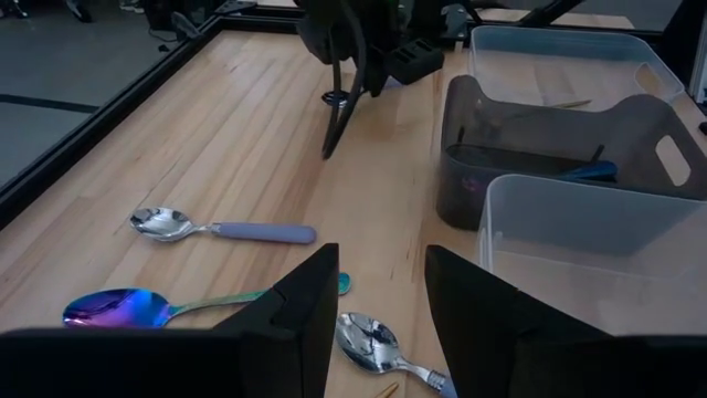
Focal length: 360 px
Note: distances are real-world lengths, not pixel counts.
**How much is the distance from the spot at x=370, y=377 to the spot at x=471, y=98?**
27.3 cm

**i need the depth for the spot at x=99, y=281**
29.7 cm

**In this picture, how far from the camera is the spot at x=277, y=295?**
7.1 cm

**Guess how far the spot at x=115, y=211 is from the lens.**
35.0 cm

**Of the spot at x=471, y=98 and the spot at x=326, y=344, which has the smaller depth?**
the spot at x=326, y=344

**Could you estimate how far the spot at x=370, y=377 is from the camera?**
24.6 cm

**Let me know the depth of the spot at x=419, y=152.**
40.8 cm

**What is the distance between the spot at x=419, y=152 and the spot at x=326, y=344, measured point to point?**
34.6 cm

